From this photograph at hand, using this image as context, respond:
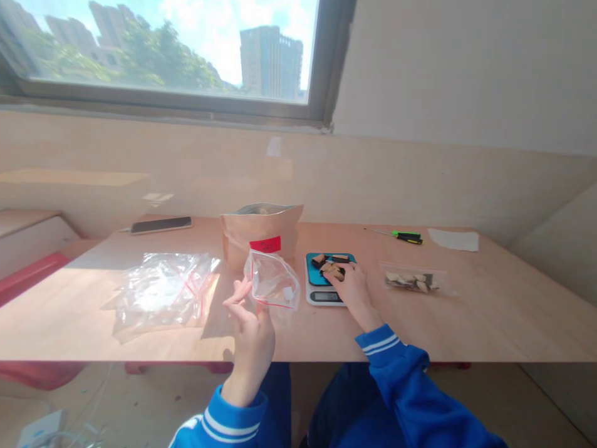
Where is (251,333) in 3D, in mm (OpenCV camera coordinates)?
(-57, 178, 244)

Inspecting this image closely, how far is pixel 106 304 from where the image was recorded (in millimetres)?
386

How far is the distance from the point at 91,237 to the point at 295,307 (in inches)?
35.41

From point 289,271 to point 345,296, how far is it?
13.2 centimetres

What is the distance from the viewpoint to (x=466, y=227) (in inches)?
28.73

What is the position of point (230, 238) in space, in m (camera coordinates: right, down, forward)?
(-0.137, 0.039, 0.411)

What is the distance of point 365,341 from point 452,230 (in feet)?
2.233

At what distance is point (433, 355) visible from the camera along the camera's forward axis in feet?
1.090

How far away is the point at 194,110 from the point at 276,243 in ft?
1.608

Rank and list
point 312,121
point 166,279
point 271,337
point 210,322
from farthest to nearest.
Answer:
point 312,121 → point 166,279 → point 210,322 → point 271,337

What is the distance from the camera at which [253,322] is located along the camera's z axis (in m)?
0.250

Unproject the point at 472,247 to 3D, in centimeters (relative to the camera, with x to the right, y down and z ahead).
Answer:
(56.5, 10.4, 63.4)

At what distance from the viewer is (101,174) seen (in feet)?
2.668

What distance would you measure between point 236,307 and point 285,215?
221mm

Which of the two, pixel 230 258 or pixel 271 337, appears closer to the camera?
pixel 271 337

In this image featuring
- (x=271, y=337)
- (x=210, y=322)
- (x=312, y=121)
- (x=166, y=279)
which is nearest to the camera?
(x=271, y=337)

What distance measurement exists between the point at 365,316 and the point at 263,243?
0.254 m

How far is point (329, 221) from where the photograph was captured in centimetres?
74.5

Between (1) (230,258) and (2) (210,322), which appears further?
(1) (230,258)

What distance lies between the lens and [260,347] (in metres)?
0.239

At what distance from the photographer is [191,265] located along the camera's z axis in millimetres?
455

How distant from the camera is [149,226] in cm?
63.5
